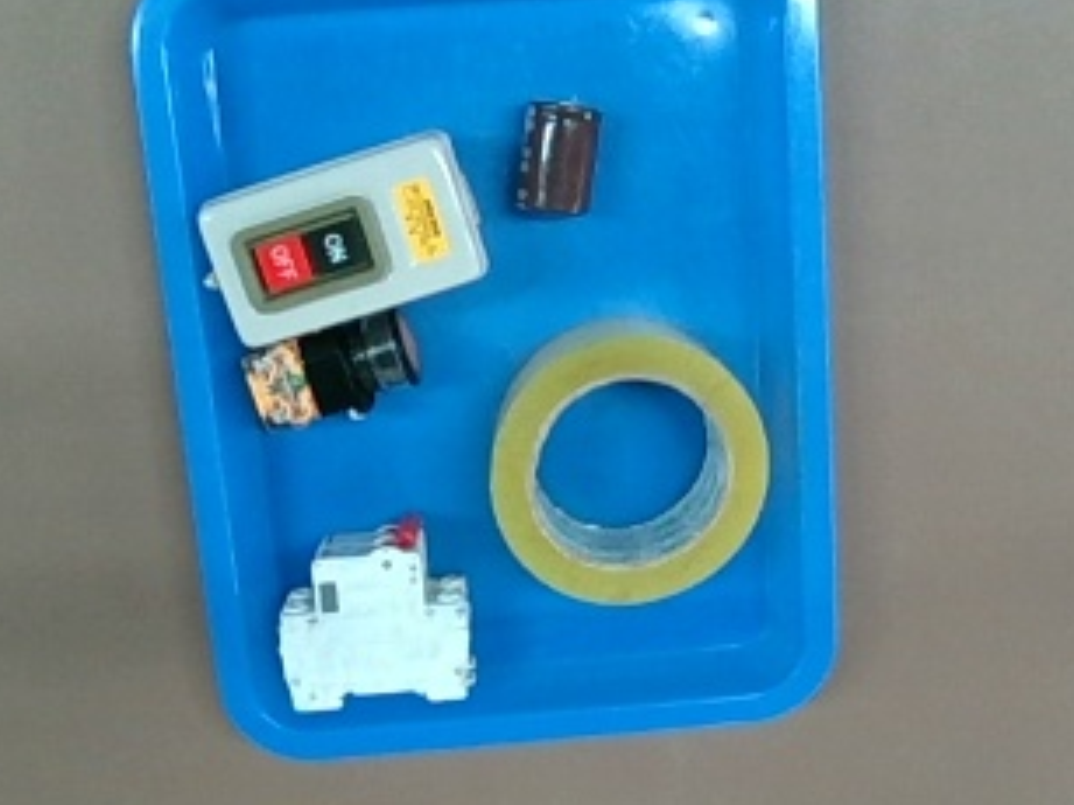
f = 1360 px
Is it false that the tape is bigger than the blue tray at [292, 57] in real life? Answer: Yes.
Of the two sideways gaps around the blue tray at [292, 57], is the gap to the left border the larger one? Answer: No.
